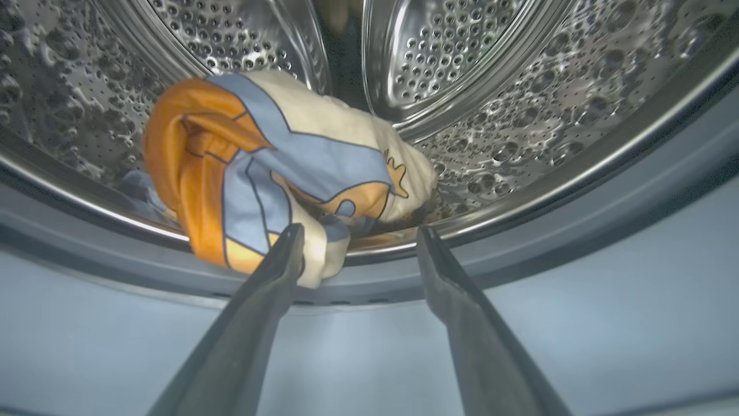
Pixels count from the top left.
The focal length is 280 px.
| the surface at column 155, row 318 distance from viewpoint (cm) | 12.9 |
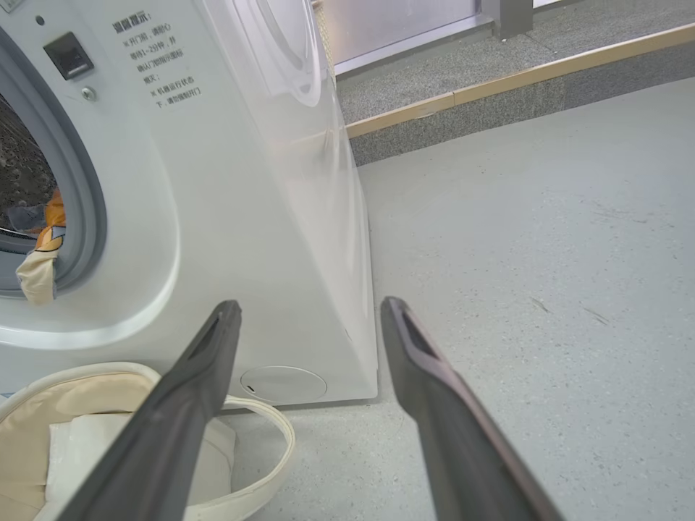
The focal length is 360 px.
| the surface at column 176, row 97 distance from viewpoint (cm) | 19.9 |
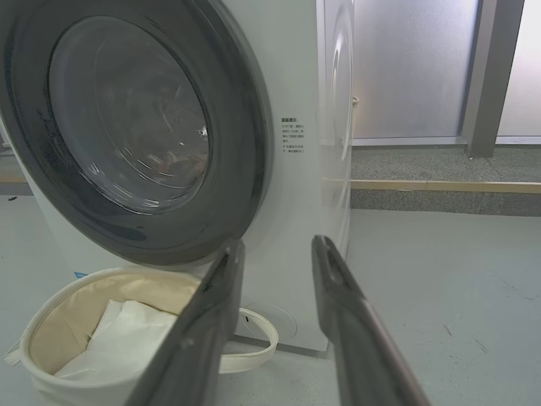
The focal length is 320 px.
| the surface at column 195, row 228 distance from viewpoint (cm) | 52.3 |
